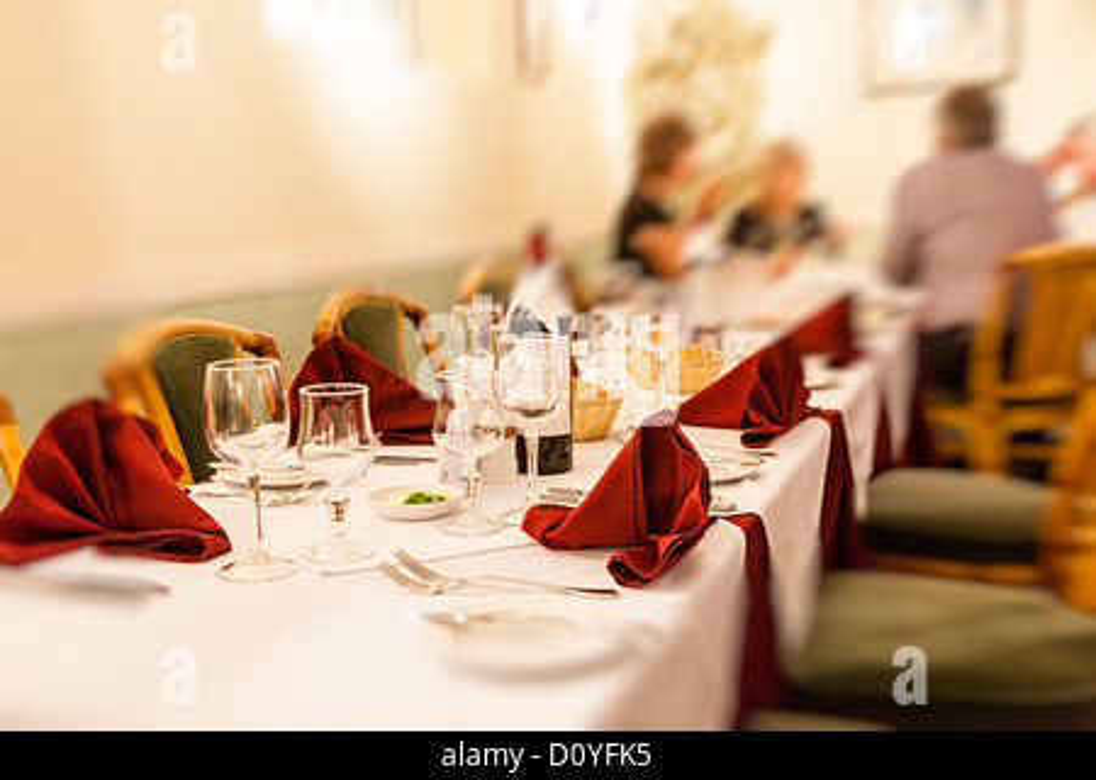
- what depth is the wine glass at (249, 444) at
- 124.3 cm.
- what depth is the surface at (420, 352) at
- 177.0 cm.
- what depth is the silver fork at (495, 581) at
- 117.9 cm.
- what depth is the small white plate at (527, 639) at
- 105.7 cm.
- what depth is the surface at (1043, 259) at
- 175.6 cm.
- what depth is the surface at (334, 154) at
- 156.7 cm.
